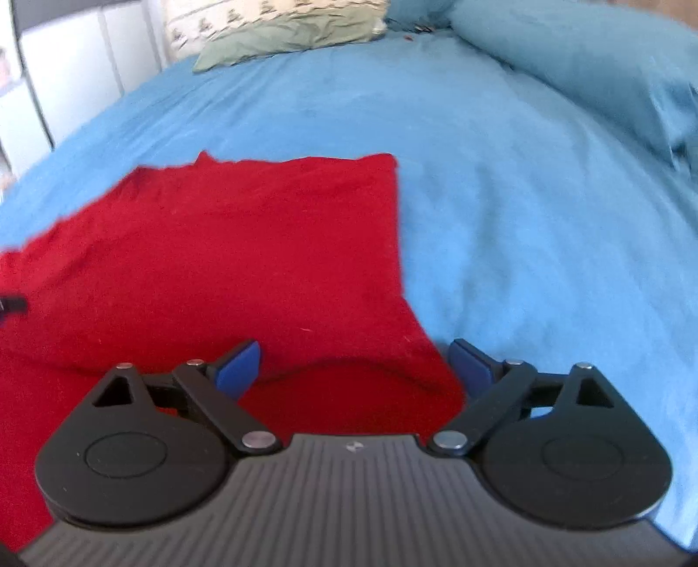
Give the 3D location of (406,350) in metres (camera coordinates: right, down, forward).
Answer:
(0.022, 0.032, 0.139)

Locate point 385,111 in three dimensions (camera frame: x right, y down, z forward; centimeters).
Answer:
(3.7, -20.0, 35.4)

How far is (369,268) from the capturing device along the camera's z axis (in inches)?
6.76

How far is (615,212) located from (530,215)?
82 millimetres

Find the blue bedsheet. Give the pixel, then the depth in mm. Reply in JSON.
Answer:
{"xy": [501, 217], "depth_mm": 193}

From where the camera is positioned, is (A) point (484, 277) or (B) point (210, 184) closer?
(A) point (484, 277)

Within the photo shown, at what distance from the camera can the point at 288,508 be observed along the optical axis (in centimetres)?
4.1

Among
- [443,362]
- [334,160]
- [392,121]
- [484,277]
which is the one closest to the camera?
[443,362]

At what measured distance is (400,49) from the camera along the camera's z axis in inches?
28.44

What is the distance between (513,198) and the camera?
206 mm

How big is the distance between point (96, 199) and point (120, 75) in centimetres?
123.7

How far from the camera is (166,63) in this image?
46.29 inches

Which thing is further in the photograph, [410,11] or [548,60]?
[410,11]

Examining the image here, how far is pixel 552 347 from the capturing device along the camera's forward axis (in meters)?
0.13

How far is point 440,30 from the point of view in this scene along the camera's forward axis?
0.86 meters

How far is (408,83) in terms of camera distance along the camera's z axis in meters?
0.45

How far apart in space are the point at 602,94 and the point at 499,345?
38.1 centimetres

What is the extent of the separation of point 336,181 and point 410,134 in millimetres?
122
